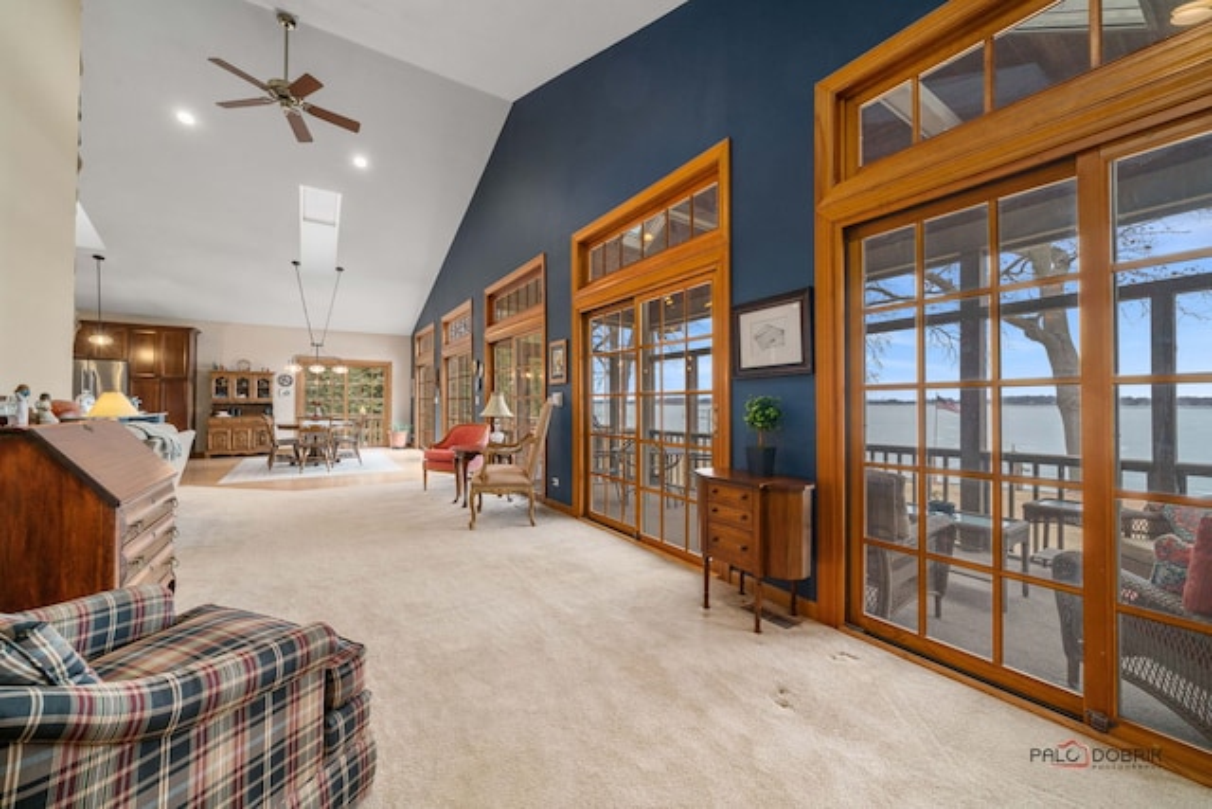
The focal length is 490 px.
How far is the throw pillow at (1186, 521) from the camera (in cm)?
152.1
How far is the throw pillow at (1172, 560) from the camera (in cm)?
154.1
